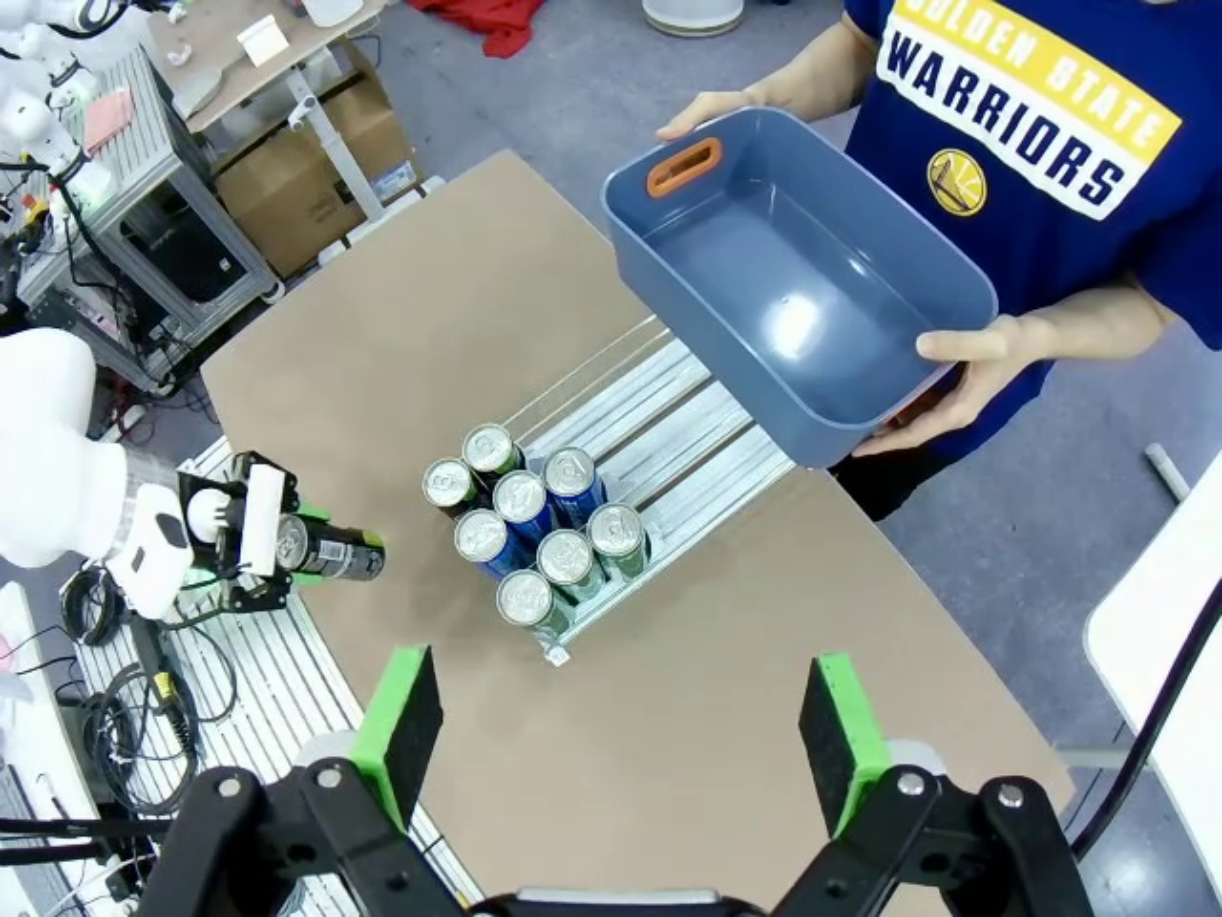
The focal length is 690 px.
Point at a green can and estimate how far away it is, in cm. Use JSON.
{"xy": [617, 533], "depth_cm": 62.9}
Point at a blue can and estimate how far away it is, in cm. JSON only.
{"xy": [569, 476], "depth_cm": 65.2}
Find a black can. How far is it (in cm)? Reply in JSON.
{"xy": [316, 549], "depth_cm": 57.6}
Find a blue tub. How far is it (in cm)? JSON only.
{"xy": [799, 277], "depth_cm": 58.4}
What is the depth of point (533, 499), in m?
0.65
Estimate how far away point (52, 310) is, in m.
1.41
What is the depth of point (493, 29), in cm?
228.6
